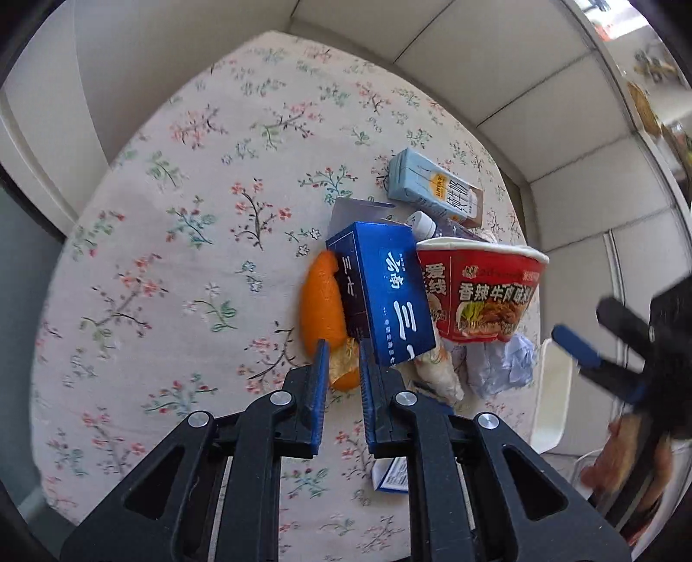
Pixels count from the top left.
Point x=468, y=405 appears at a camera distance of 258 mm.
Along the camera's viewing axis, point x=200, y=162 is 179 mm out.
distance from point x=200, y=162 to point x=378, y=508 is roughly 348 mm
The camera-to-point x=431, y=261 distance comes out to 197 mm.
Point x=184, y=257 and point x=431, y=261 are 182 mm apart.
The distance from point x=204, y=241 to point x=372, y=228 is 123 mm.
